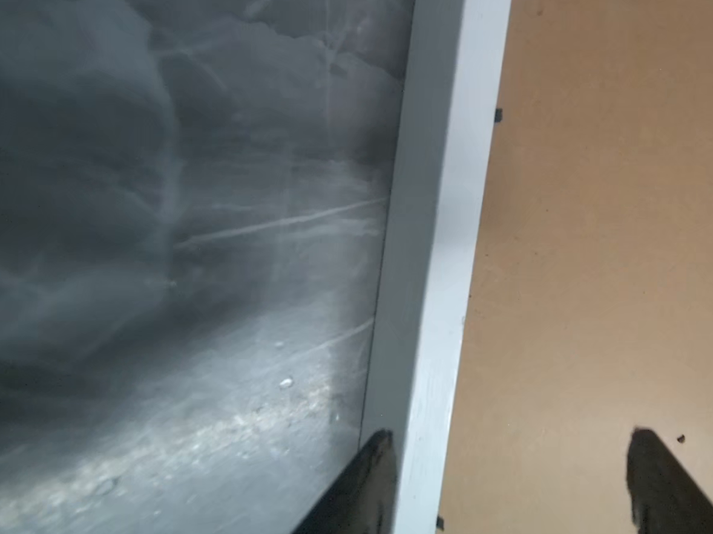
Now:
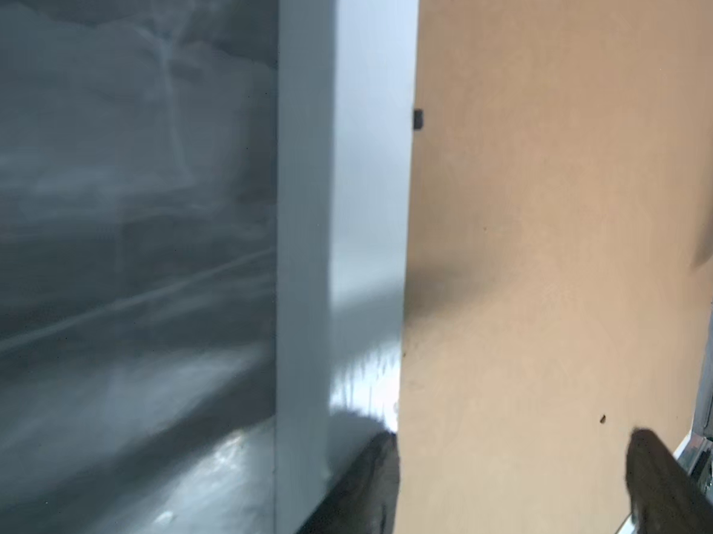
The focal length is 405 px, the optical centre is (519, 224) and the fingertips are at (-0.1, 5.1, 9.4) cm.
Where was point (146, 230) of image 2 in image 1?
[303, 173]
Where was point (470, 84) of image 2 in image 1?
[540, 98]
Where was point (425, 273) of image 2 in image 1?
[493, 232]
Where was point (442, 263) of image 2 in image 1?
[507, 228]
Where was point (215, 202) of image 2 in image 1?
[344, 161]
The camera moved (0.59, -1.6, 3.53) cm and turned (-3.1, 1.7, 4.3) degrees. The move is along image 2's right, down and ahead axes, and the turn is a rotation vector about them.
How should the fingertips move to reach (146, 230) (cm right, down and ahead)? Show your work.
In image 1: (303, 173)
Lens distortion: small
Corrected for the turn = (303, 173) rotated by (3.1, -1.7, -4.3) degrees = (282, 167)
Disparity in x = 282 - 146 = 136 px
Pixels from centre = 282 - 519 = -237 px
Depth = (focal length * move right - pixels from centre * move ahead) / disparity = (405 * 0.59 - (-237) * 3.53) / 136 = (238.95 - (-836.61)) / 136 = 1075.56 / 136 = 7.9 cm
Right of the camera = (x - centre x) * depth / focal length = (146 - 519) * 7.9 / 405 = -7.3 cm
Down from the camera = (y - centre y) * depth / focal length = (230 - 224) * 7.9 / 405 = 0.1 cm
From the fingertips = (right, down, depth) - fingertips = (-7.3, 0.1, 7.9) - (-0.1, 5.1, 9.4) = (-7.2, -5.0, -1.5) cm
Between the fingers? no
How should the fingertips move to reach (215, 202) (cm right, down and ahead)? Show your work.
In image 1: (344, 161)
Lens distortion: small
Corrected for the turn = (344, 161) rotated by (3.1, -1.7, -4.3) degrees = (323, 151)
Disparity in x = 323 - 215 = 108 px
Pixels from centre = 323 - 519 = -196 px
Depth = (focal length * move right - pixels from centre * move ahead) / disparity = (405 * 0.59 - (-196) * 3.53) / 108 = (238.95 - (-691.88)) / 108 = 930.83 / 108 = 8.6 cm
Right of the camera = (x - centre x) * depth / focal length = (215 - 519) * 8.6 / 405 = -6.5 cm
Down from the camera = (y - centre y) * depth / focal length = (202 - 224) * 8.6 / 405 = -0.5 cm
From the fingertips = (right, down, depth) - fingertips = (-6.5, -0.5, 8.6) - (-0.1, 5.1, 9.4) = (-6.4, -5.6, -0.8) cm
Between the fingers? no
